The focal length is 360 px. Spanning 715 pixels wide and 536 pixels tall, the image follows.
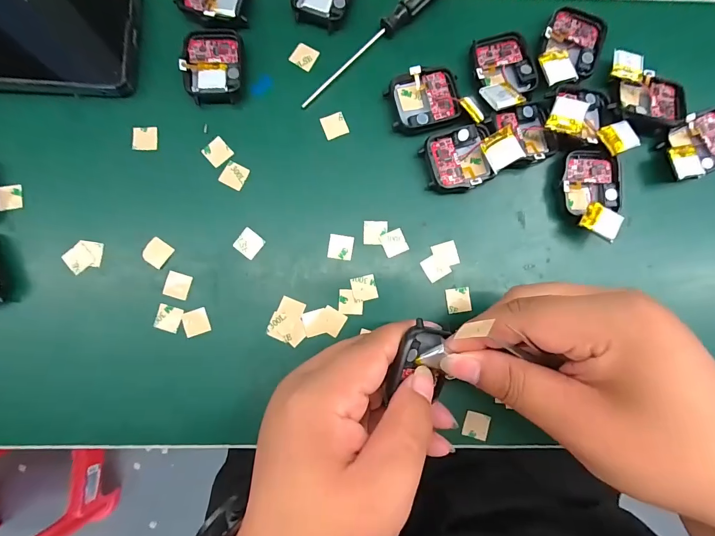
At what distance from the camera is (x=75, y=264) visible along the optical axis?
0.738 feet

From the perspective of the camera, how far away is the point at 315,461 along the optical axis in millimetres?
147

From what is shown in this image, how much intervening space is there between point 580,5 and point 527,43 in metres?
0.043

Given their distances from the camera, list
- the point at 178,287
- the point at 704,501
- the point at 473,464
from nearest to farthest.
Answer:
the point at 704,501 < the point at 178,287 < the point at 473,464

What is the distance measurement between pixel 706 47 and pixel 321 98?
273 millimetres

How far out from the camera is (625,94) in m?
0.243

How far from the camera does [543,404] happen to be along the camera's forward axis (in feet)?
0.528

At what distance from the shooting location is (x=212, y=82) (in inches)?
9.10

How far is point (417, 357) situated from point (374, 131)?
0.477 ft

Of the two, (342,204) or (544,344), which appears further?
(342,204)

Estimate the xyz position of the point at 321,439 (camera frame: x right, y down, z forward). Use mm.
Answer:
(-15, 71, 150)

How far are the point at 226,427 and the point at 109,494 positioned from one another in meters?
0.901

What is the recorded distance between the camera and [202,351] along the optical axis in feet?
0.744

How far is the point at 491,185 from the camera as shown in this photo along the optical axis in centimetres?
23.3

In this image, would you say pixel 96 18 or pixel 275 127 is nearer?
pixel 275 127

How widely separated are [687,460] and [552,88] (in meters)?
0.208

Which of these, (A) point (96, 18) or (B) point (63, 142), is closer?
(B) point (63, 142)

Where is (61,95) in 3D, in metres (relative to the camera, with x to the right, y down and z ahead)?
(-0.194, -0.113, 0.237)

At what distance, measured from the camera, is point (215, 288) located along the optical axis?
0.228 meters

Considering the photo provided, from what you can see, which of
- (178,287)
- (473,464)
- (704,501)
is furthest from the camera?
(473,464)

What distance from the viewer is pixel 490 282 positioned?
0.232m

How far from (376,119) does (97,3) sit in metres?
0.299

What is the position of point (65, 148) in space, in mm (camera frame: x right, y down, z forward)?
(-189, -77, 234)
